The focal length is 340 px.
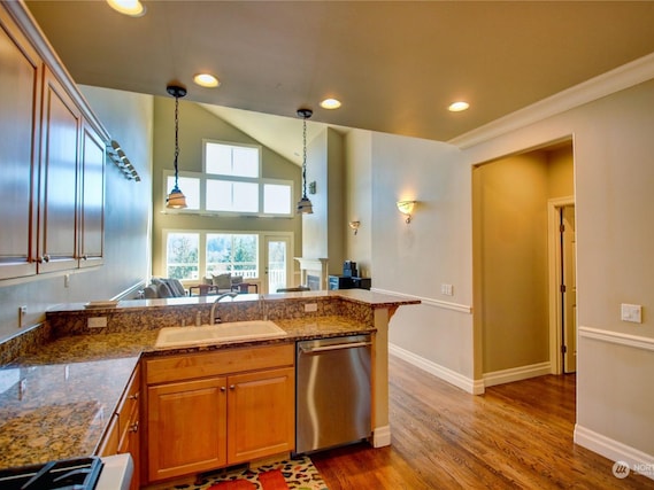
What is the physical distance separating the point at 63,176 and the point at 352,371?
6.75 feet

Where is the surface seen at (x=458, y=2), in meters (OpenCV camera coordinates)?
(0.61, -1.12, 1.56)

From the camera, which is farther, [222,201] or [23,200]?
[222,201]

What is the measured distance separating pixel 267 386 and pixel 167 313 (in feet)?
3.07

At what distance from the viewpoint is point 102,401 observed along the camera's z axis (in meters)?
1.34

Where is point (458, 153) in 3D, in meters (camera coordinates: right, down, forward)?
(1.44, -1.01, 3.71)

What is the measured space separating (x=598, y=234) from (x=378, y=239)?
10.1ft

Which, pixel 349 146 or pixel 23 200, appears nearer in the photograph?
pixel 23 200

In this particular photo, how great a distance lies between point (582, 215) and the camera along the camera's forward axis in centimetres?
253

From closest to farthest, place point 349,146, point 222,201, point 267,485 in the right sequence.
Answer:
point 267,485 → point 349,146 → point 222,201

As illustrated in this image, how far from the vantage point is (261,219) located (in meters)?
9.56

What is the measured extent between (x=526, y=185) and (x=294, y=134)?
5722 millimetres

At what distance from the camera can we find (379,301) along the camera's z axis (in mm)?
2639

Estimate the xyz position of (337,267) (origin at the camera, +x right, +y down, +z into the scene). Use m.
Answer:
(0.24, 0.53, 7.79)

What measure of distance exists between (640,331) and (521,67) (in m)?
1.89

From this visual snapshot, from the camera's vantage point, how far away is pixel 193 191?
893 centimetres

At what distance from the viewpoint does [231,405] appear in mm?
2136

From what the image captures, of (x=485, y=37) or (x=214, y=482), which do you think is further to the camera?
(x=214, y=482)

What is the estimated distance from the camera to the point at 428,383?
148 inches

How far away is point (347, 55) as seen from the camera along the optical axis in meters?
1.98

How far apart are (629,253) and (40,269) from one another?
3.29 metres

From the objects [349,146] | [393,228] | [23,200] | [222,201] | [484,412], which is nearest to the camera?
[23,200]

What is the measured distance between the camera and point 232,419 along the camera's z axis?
7.02 feet
